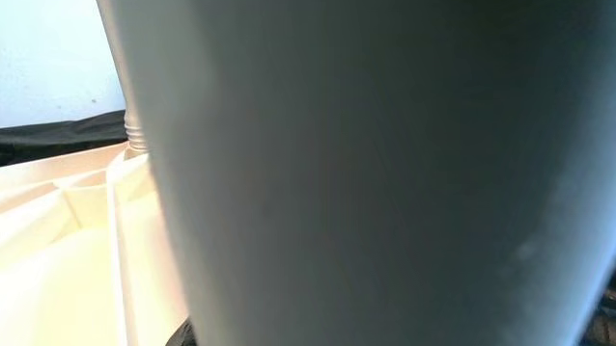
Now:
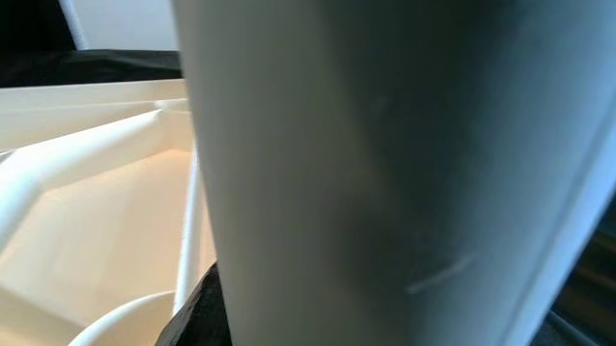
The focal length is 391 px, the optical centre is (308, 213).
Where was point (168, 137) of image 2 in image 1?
[75, 216]
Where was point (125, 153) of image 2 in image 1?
[27, 244]
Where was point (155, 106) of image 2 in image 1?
[55, 185]
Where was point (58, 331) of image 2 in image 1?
out of view
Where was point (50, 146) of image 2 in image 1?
out of view
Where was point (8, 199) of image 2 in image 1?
out of view
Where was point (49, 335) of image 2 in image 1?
out of view
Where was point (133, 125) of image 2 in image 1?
[31, 211]
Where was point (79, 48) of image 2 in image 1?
out of view
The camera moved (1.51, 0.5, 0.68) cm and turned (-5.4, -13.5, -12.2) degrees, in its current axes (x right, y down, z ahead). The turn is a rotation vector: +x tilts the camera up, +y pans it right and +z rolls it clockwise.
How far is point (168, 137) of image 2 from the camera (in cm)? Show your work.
Match in image 1: (75, 216)
Lens distortion: small
With the camera's turn undone = (75, 216) rotated by (5.4, 13.5, 12.2) degrees = (192, 145)
Shift in x = 192 - 168 = 24 px
Pixels from centre = 192 - 308 = -116 px
Depth = (focal length * move right - pixels from centre * move ahead) / shift = (391 * 1.51 - (-116) * 0.68) / 24 = (590.41 - (-78.88)) / 24 = 669.29 / 24 = 27.9 cm
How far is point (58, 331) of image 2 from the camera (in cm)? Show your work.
Match in image 1: out of view, so can't triangulate
Depth: about 15.7 cm
